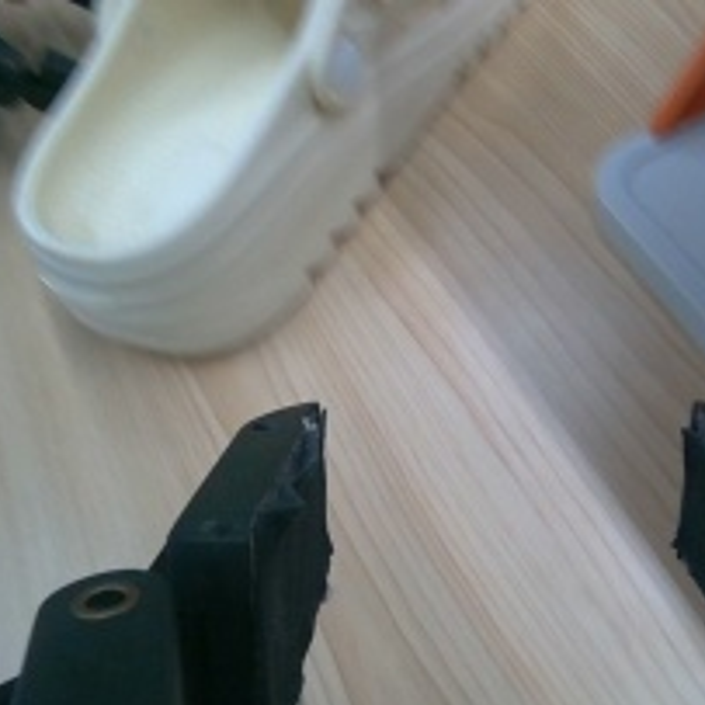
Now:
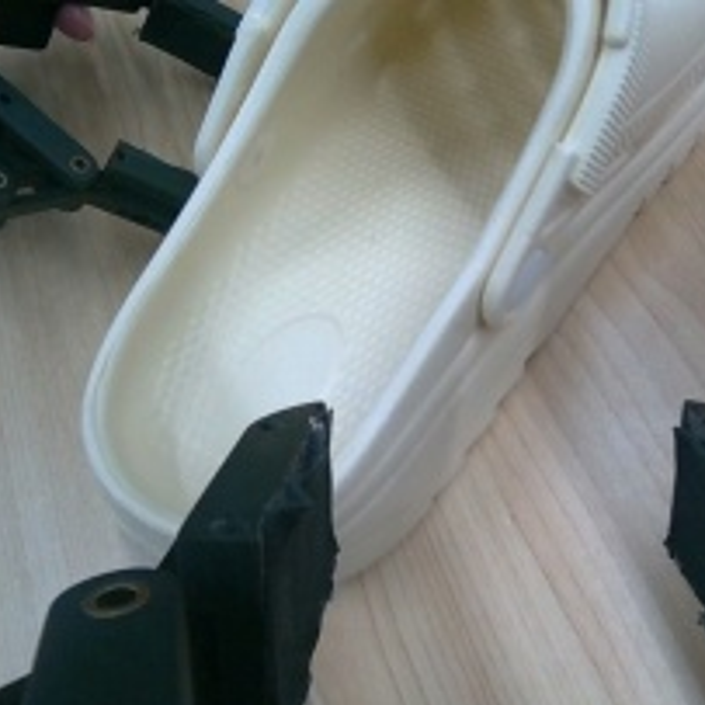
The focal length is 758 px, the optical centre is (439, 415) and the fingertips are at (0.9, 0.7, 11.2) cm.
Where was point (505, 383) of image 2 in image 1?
[358, 184]
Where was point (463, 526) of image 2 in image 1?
[343, 309]
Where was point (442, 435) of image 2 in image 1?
[297, 212]
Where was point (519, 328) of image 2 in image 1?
[359, 130]
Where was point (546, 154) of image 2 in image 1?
out of view
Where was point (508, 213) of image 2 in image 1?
[320, 9]
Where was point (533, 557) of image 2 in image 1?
[419, 346]
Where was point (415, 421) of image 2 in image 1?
[261, 184]
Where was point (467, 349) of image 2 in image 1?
[305, 129]
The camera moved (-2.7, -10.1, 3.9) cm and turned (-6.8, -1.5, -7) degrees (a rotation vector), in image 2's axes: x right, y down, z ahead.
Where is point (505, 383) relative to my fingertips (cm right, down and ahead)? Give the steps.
Same point in image 1: (358, 184)
Lens distortion: small
Corrected for the turn = (358, 184) rotated by (6.8, 1.5, 7) degrees = (410, 75)
Disparity in y = 75 − 383 = -308 px
Pixels from centre = 75 − 415 = -340 px
Depth = (focal length × move down − pixels from centre × move ahead) ÷ disparity = (758 × (-10.1) − (-340) × 3.9) ÷ (-308) = (-7655.8 − (-1326)) ÷ (-308) = -6329.8 ÷ (-308) = 20.6 cm
Right of the camera = (x − centre x) × depth ÷ focal length = (505 − 439) × 20.6 ÷ 758 = 1.8 cm
Down from the camera = (y − centre y) × depth ÷ focal length = (383 − 415) × 20.6 ÷ 758 = -0.9 cm
Offset = (right, down, depth) − fingertips = (1.8, -0.9, 20.6) − (0.9, 0.7, 11.2) = (0.9, -1.6, 9.4) cm
Between the fingers? no
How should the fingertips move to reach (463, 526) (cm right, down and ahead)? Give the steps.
Same point in image 1: (343, 309)
Lens distortion: small
Corrected for the turn = (343, 309) rotated by (6.8, 1.5, 7) degrees = (380, 206)
Disparity in y = 206 − 526 = -320 px
Pixels from centre = 206 − 415 = -209 px
Depth = (focal length × move down − pixels from centre × move ahead) ÷ disparity = (758 × (-10.1) − (-209) × 3.9) ÷ (-320) = (-7655.8 − (-815.1)) ÷ (-320) = -6840.7 ÷ (-320) = 21.4 cm
Right of the camera = (x − centre x) × depth ÷ focal length = (463 − 439) × 21.4 ÷ 758 = 0.7 cm
Down from the camera = (y − centre y) × depth ÷ focal length = (526 − 415) × 21.4 ÷ 758 = 3.1 cm
Offset = (right, down, depth) − fingertips = (0.7, 3.1, 21.4) − (0.9, 0.7, 11.2) = (-0.2, 2.4, 10.2) cm
Between the fingers? no
